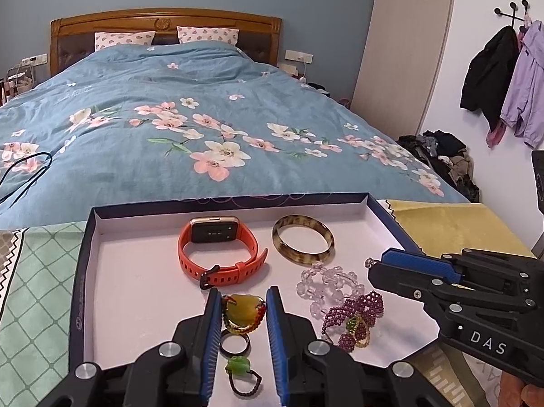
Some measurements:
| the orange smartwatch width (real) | 6.7 centimetres |
